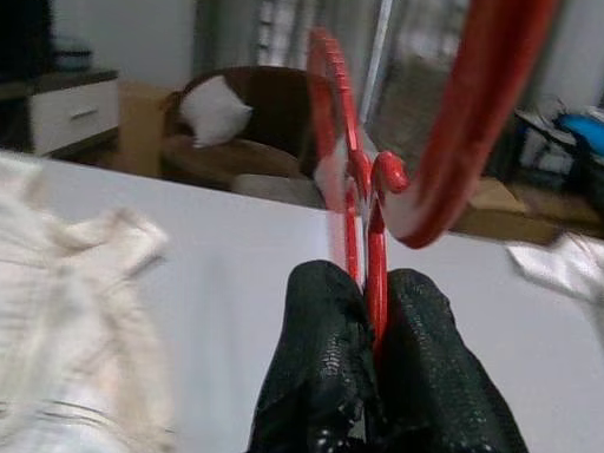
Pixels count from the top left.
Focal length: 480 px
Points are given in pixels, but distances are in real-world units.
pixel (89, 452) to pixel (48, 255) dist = 7.9 inches
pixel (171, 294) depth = 16.4 inches
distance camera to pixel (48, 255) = 14.8 inches
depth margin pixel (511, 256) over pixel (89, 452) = 15.1 inches
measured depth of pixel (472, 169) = 2.6 inches
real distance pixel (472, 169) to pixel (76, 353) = 11.0 inches
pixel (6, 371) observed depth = 12.0 inches
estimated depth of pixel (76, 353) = 11.2 inches
